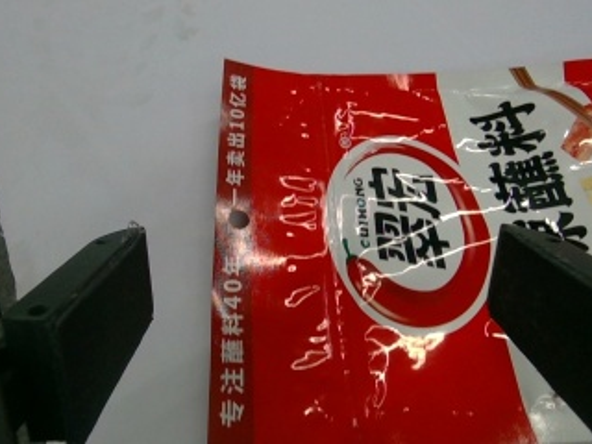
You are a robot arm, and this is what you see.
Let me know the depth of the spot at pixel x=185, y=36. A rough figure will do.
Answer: 12 inches.
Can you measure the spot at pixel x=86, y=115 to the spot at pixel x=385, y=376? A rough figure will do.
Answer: 8 inches.
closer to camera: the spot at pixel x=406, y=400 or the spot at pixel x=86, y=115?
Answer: The spot at pixel x=406, y=400.
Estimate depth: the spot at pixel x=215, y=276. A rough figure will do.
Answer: 7 inches.
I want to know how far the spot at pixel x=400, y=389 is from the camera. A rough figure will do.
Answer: 6 inches.
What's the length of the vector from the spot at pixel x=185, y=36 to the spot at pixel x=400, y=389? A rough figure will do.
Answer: 11 inches.
